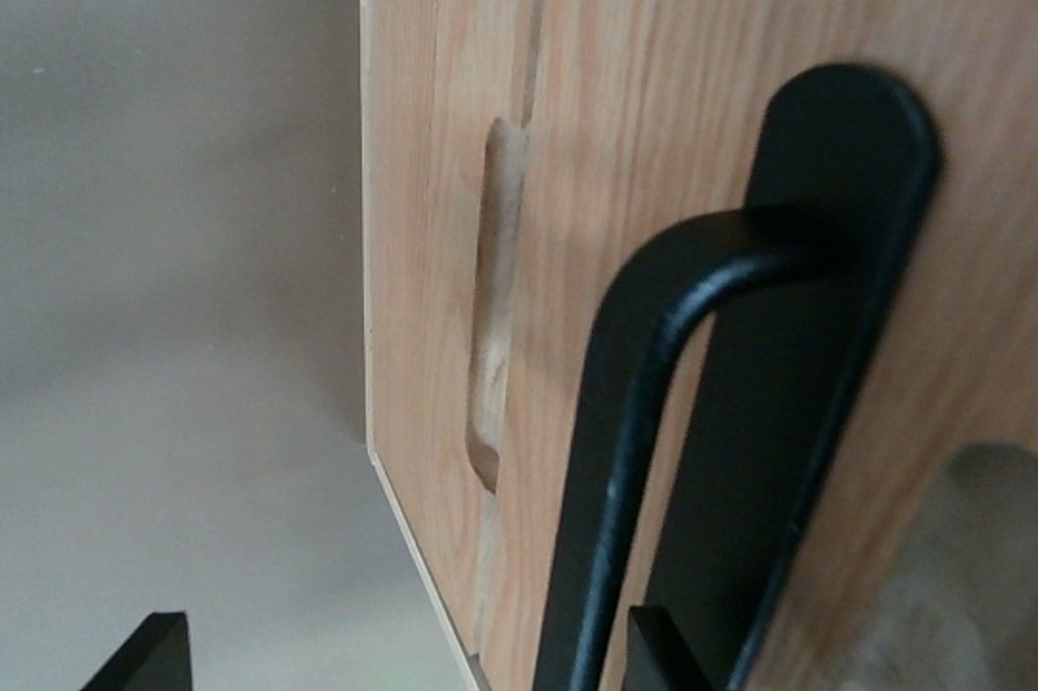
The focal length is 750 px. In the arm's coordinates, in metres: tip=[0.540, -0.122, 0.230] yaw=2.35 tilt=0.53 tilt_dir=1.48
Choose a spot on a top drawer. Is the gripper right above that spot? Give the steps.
Top drawer: pixel (684, 48)
Where the gripper would land: (255, 216)
Gap right in the picture ≈ 0.062 m
Gap up in the picture ≈ 0.105 m
Picture right, in the arm's axes = (cos(yaw), sin(yaw)) = (cos(2.35), sin(2.35)) = (-0.703, 0.711)
Picture up, in the arm's axes = (-sin(yaw), cos(yaw)) = (-0.711, -0.703)
Move = gap right × picture right + gap up × picture up = 0.062 × (-0.703, 0.711) + 0.105 × (-0.711, -0.703) = (-0.118, -0.030) m
Target = tip + move = (0.540, -0.122) + (-0.118, -0.030) = (0.422, -0.152) m
Distance to move = √((-0.118)² + (-0.030)²) = 0.122 m
Lined up (within 0.02 m)? 0.122 ≥ 0.02, so no
